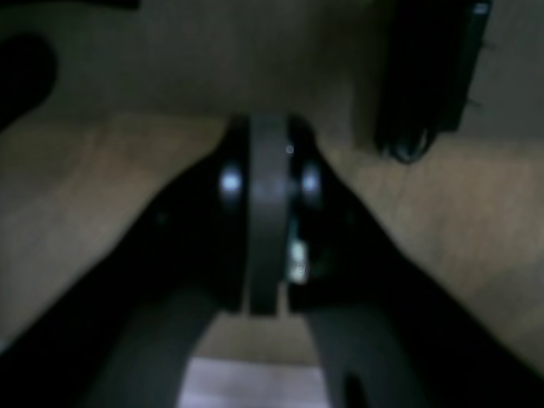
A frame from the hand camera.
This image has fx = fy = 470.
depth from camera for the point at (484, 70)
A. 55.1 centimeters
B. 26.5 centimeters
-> A.
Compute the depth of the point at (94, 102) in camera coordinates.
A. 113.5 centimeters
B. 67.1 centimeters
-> B.
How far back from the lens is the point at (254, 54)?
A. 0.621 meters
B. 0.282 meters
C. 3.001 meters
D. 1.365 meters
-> A.
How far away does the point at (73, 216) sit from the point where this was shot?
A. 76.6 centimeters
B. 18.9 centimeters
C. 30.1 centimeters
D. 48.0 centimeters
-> A.
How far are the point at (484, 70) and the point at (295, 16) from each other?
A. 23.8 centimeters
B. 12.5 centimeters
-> A.
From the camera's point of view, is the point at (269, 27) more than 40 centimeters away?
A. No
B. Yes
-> B.
